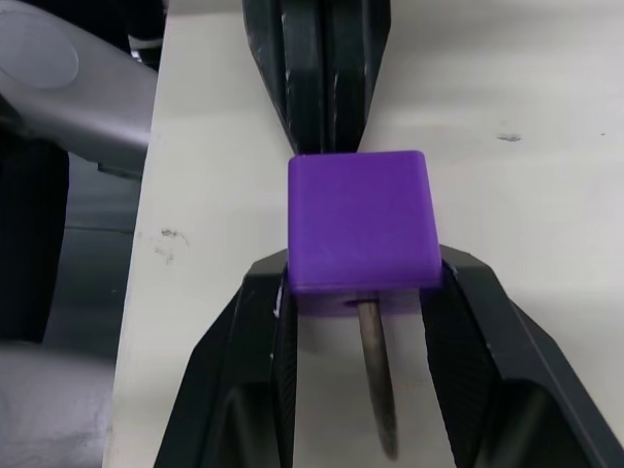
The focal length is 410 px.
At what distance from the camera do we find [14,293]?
27.4 cm

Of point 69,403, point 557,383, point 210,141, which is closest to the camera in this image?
point 557,383

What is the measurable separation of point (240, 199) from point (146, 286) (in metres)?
0.033

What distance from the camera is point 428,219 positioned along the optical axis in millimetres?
78

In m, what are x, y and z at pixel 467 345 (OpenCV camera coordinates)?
(0.026, 0.018, 0.066)

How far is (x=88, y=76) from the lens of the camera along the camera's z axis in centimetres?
27.4

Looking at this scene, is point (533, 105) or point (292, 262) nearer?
point (292, 262)

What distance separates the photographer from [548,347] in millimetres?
61

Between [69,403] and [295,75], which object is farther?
[69,403]

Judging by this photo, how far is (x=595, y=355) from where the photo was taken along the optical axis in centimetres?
9.3

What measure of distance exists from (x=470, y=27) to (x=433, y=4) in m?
0.014

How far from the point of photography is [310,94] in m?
0.087

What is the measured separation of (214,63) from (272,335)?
0.094 metres

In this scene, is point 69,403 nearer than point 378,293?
No

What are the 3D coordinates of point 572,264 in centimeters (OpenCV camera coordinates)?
(6.6, 0.8, 10.0)

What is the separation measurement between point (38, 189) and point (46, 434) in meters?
0.175

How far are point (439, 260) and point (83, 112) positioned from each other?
0.284m

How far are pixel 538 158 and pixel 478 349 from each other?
0.237 feet

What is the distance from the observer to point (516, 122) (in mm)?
114

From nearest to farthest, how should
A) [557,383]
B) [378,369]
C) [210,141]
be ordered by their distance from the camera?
[557,383], [378,369], [210,141]

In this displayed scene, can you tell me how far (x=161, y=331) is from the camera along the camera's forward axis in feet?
0.322

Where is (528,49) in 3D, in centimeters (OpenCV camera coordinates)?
(6.8, -5.7, 12.2)

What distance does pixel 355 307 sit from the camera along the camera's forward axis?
0.087 metres
